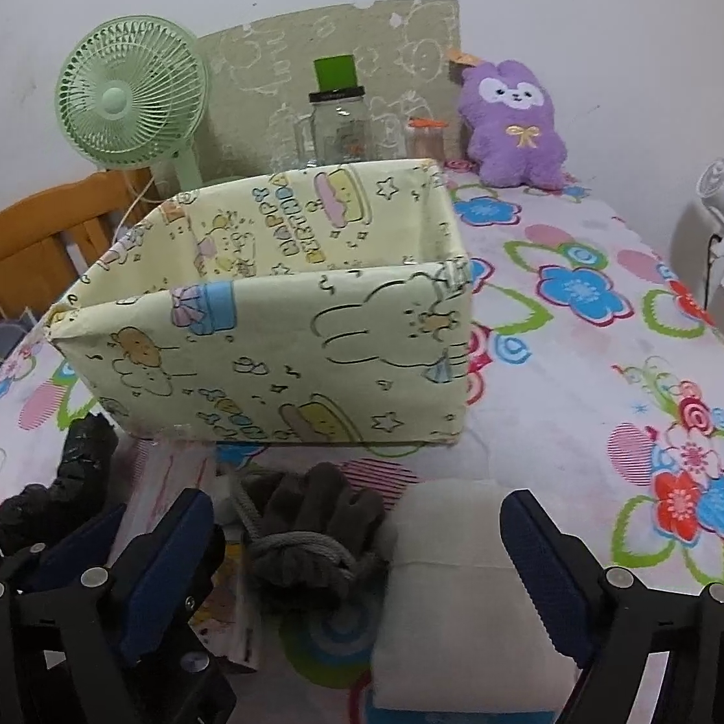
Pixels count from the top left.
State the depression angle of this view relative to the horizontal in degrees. 42
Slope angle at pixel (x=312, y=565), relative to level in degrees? 29
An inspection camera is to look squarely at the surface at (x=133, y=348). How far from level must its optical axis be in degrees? 6
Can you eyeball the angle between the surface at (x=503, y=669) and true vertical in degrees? 82
